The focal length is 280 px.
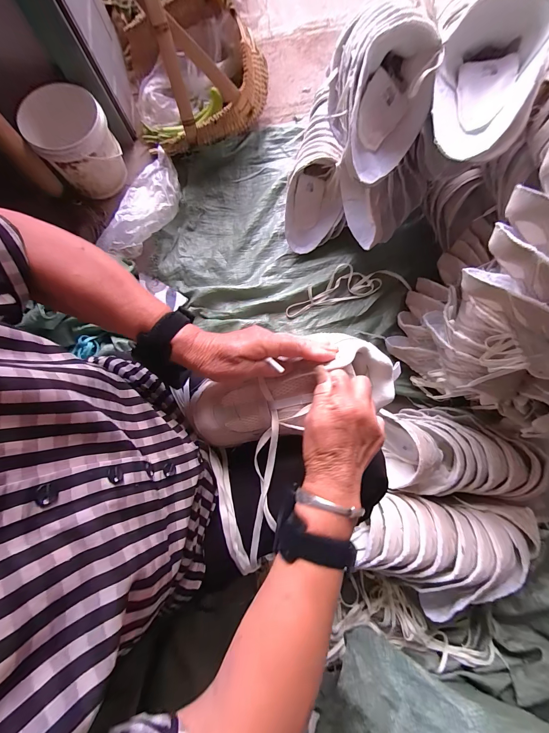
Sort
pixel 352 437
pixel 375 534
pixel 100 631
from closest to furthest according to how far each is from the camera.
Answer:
pixel 100 631 < pixel 352 437 < pixel 375 534

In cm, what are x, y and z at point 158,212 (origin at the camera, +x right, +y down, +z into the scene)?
(-31.1, -41.1, 75.9)

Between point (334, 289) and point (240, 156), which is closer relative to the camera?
point (334, 289)

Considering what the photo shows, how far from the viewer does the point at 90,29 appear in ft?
2.392

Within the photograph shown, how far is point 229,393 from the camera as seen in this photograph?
340mm

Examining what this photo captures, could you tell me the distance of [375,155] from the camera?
525mm

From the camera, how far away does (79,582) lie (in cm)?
17.6

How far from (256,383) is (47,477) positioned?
217 millimetres

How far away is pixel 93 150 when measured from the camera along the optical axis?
2.346 feet

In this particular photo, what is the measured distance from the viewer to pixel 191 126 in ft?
2.346

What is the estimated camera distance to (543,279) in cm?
36.6

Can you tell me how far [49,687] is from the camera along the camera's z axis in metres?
0.148

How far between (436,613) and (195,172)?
4.174 feet

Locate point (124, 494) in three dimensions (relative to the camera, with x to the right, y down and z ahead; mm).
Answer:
(-114, 98, 216)

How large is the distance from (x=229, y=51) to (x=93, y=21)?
0.352 meters

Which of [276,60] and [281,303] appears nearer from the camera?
[281,303]

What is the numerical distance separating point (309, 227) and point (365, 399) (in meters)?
0.657

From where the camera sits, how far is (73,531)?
0.184 m

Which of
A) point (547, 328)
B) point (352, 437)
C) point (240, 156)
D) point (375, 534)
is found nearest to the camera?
point (352, 437)

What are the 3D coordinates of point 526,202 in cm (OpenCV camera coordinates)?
(32.2, -21.0, 36.2)

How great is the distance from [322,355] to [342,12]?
1.427m

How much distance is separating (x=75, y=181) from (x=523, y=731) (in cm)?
150.8

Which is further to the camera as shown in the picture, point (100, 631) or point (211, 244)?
point (211, 244)
